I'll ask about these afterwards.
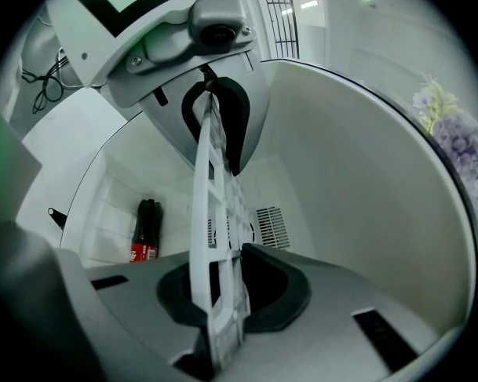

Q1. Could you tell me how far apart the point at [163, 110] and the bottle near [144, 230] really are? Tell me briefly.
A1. 27.2 centimeters or so.

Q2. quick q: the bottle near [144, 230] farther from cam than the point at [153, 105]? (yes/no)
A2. Yes.

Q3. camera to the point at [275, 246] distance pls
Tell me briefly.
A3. Somewhere near 19.5 centimeters.

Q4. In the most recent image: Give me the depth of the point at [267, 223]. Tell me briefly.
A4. Around 21.8 centimeters.

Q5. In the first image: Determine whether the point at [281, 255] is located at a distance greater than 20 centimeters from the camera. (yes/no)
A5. No.

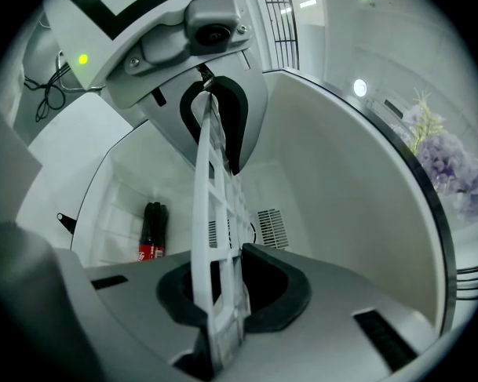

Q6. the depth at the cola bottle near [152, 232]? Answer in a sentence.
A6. The depth is 24.3 centimeters.

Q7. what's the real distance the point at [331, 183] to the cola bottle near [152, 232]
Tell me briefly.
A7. approx 35.4 centimeters

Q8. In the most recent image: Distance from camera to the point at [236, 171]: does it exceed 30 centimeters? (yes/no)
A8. No.

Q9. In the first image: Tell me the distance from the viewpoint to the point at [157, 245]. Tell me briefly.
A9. Roughly 23.7 centimeters from the viewpoint.

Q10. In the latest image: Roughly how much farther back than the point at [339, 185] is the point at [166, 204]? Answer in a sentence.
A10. The point at [166, 204] sits 22.3 centimeters further back.

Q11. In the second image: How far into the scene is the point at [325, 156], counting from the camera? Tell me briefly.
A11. Estimated at 10.9 centimeters.

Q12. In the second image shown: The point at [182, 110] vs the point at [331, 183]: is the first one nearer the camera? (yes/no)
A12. Yes.

